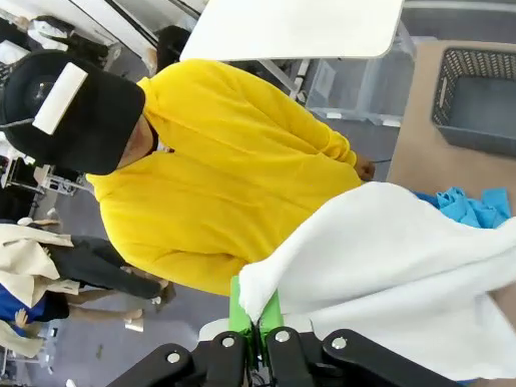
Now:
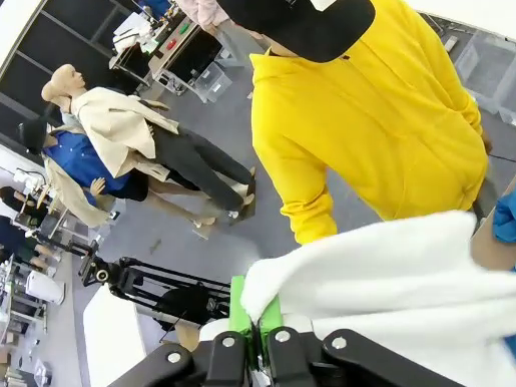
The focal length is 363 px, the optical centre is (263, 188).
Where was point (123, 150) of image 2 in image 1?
[29, 279]
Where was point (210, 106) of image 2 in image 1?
hidden
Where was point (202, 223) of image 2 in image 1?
[132, 317]
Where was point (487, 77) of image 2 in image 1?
[348, 87]
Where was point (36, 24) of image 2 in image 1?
out of view
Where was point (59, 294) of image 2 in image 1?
out of view
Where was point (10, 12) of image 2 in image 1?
out of view
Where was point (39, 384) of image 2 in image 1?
out of view
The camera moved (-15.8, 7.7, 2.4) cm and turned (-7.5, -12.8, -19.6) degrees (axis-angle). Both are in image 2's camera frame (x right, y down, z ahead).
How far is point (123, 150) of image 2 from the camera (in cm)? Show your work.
Match in image 1: (29, 279)
Lens distortion: too large to triangulate
Depth by eye ≈ 197.5 cm
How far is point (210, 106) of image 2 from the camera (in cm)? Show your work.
Match in image 1: hidden, so can't triangulate
Depth by eye ≈ 384.0 cm
